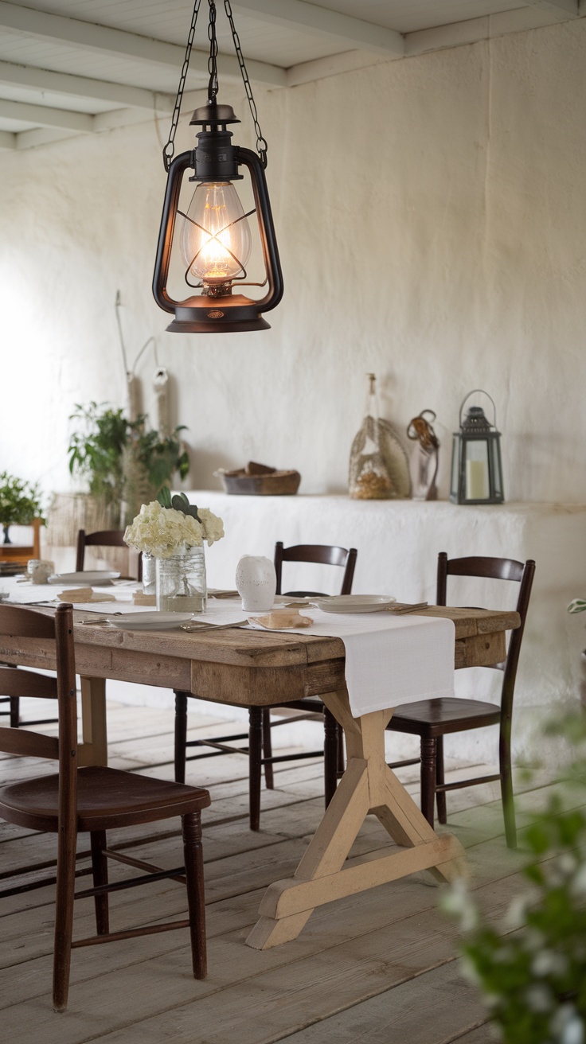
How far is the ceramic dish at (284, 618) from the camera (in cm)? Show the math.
Opposite edges: (248, 620), (312, 620)
True size: about 16.0 cm
Size in the image = 312 - 248 = 64 px
Focal length: about 1150 px
Distance = focal length * true size / size in the image = 1150 * 16.0 / 64 = 287.5 cm
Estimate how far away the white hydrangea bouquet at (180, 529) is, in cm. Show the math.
Opposite edges: (124, 541), (214, 514)
True size: about 25.7 cm
Size in the image = sqrt((214 - 124)^2 + (541 - 514)^2) = 94 px
Distance = focal length * true size / size in the image = 1150 * 25.7 / 94 = 314.4 cm
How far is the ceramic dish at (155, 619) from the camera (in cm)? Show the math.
Opposite edges: (108, 620), (191, 620)
True size: about 20.6 cm
Size in the image = 191 - 108 = 83 px
Distance = focal length * true size / size in the image = 1150 * 20.6 / 83 = 285.4 cm
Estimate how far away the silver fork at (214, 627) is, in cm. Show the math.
Opposite edges: (182, 629), (248, 622)
True size: about 16.5 cm
Size in the image = sqrt((248 - 182)^2 + (629 - 622)^2) = 66 px
Distance = focal length * true size / size in the image = 1150 * 16.5 / 66 = 287.5 cm
